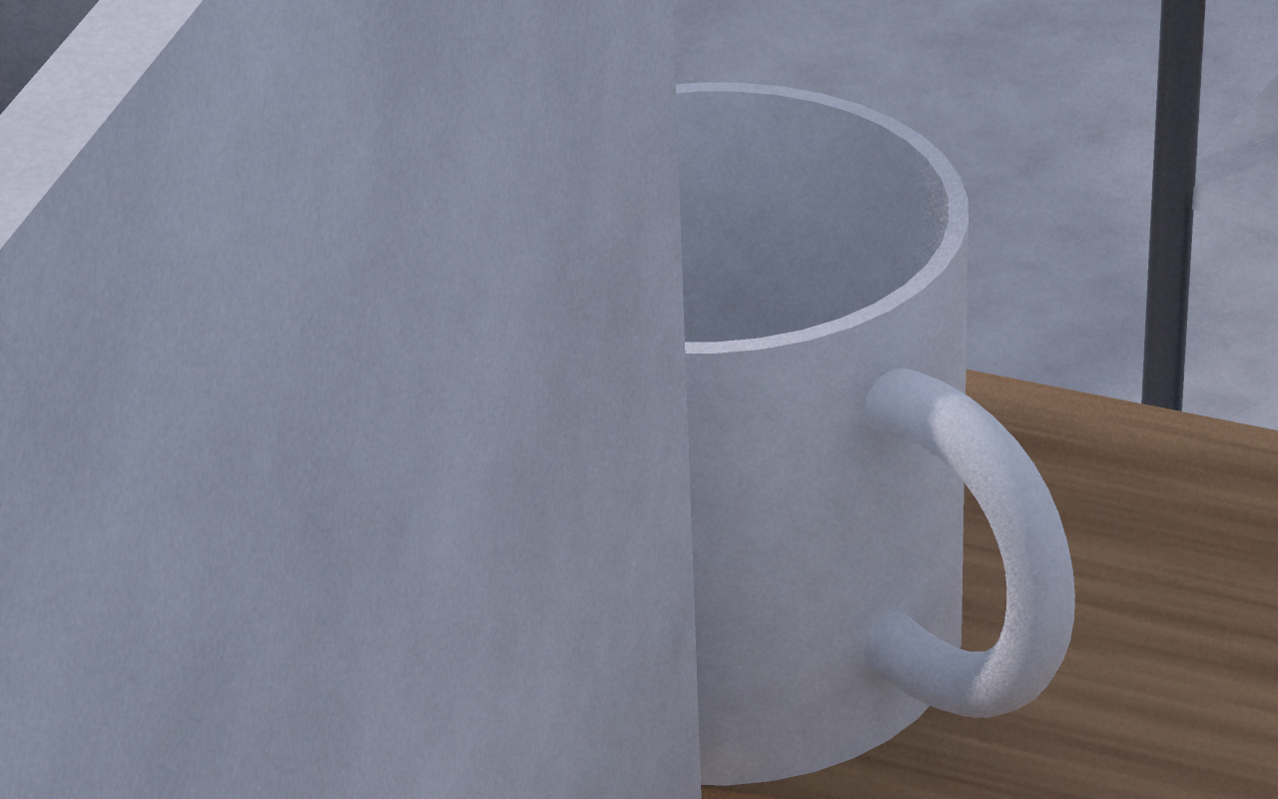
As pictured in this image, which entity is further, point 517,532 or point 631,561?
point 631,561

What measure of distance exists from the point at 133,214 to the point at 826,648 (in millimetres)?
264

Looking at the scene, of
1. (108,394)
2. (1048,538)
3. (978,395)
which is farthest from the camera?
(978,395)

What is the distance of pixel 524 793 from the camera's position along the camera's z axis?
1.441ft

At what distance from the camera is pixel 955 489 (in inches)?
21.91

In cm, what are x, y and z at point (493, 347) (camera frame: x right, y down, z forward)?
(-1.7, -0.6, 40.3)

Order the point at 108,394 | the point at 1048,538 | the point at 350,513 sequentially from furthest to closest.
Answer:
the point at 1048,538, the point at 350,513, the point at 108,394

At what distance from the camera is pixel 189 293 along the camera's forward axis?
31.2 cm

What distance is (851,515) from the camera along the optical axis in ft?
1.751

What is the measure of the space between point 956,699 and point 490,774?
0.427 ft

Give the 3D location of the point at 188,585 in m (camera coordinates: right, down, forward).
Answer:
(-0.041, 0.017, 0.320)

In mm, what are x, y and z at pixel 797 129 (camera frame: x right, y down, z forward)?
(26, -44, 575)

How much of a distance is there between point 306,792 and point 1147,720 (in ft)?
0.776

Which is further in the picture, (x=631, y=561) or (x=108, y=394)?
(x=631, y=561)

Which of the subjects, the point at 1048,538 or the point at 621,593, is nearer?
the point at 621,593

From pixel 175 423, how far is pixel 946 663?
9.69 inches

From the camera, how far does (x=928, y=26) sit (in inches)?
99.94

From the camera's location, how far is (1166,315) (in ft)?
5.752

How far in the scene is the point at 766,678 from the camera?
545 millimetres

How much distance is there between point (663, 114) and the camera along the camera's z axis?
0.464 meters

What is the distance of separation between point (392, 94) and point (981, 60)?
216.2 cm

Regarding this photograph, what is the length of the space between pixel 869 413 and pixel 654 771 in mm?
63

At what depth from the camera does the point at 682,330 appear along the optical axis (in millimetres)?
489
